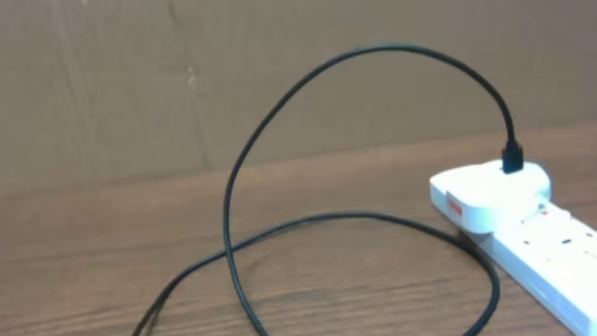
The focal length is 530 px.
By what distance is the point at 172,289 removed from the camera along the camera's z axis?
433 millimetres

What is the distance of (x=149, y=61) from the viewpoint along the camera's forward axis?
1.976ft

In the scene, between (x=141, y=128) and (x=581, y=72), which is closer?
(x=581, y=72)

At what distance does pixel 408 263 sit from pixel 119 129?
39.6 centimetres

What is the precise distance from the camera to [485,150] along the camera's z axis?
0.57 metres

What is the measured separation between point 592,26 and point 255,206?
39.0 centimetres

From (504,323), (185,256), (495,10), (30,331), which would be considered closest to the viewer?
(504,323)

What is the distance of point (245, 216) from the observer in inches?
20.72

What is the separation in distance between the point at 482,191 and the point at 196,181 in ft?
1.11

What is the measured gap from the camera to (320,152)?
635 millimetres

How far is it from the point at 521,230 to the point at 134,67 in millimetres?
442

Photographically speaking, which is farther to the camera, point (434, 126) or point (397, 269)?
point (434, 126)

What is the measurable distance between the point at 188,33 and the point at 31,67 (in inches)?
7.84

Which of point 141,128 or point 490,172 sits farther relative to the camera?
point 141,128

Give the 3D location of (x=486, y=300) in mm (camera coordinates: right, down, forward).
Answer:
(126, 90, 365)

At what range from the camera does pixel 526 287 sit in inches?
14.41

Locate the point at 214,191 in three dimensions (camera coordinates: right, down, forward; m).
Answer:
(-0.095, 0.027, 0.590)

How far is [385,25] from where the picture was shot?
575 millimetres

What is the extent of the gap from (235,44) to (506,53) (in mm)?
290

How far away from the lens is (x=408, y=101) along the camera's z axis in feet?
1.99

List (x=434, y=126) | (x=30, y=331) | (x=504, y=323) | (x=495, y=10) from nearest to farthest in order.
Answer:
(x=504, y=323)
(x=30, y=331)
(x=495, y=10)
(x=434, y=126)

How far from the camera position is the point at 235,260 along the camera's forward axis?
0.46m

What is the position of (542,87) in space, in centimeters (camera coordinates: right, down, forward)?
(26.1, -8.6, 59.4)
